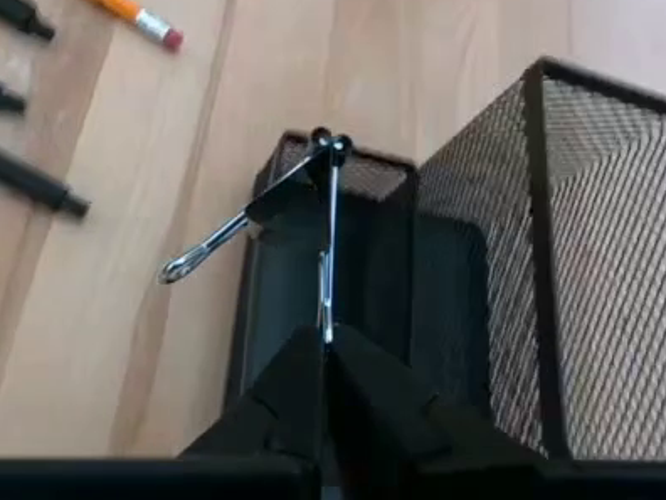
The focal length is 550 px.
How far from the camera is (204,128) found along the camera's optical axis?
8.52 inches

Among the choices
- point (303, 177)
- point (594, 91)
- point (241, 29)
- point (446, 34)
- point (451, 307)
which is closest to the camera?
point (303, 177)

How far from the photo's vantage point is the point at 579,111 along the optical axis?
163 mm

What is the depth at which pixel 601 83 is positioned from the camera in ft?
0.524

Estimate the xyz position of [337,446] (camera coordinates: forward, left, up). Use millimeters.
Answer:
(88, 0, -32)

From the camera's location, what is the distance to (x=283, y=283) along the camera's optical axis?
0.197 meters

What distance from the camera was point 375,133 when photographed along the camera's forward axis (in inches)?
9.81

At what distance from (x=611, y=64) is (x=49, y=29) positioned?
0.299 m

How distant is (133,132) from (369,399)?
16.9 cm

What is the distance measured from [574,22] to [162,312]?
0.948 feet

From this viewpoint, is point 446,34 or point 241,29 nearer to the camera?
point 241,29

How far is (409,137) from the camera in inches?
10.08

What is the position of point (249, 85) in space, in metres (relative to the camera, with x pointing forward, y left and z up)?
(0.231, 0.037, 0.071)

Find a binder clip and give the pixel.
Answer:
(305, 216)

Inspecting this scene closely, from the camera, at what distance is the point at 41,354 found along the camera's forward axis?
6.57 inches

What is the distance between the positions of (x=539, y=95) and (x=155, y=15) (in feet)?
0.527

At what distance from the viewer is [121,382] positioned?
17.4cm

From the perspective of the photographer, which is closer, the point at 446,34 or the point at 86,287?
the point at 86,287
